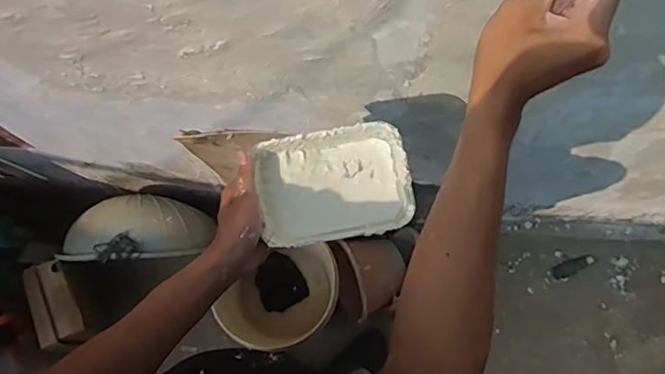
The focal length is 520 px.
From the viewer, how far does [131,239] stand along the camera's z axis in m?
1.266

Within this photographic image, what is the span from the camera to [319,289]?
5.323 feet

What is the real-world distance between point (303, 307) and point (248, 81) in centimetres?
99.5

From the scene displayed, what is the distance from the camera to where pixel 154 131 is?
103.8cm

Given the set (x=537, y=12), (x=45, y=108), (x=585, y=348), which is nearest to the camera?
(x=537, y=12)

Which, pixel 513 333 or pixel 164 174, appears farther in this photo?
pixel 513 333

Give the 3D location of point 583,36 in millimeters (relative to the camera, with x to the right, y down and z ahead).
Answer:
(158, -95, 328)

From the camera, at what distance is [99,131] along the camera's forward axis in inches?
41.40

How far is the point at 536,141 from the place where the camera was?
96.8 cm

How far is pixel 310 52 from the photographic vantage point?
0.693 metres

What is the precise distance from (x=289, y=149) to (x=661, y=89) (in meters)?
0.562

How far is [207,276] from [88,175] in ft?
3.260

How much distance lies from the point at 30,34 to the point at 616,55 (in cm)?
76.4

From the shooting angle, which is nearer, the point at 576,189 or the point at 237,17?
the point at 237,17

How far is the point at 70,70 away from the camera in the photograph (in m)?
0.790

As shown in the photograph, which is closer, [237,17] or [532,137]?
[237,17]

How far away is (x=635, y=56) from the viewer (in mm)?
665

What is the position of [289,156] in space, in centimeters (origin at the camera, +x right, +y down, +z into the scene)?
(-5.0, -3.6, 60.5)

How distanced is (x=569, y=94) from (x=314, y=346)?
1.052 meters

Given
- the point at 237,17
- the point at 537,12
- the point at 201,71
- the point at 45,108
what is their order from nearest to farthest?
the point at 537,12
the point at 237,17
the point at 201,71
the point at 45,108

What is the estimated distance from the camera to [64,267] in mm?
1355

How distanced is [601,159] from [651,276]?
88.4 centimetres

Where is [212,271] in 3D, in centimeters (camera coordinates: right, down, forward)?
(-12.5, 8.8, 54.1)
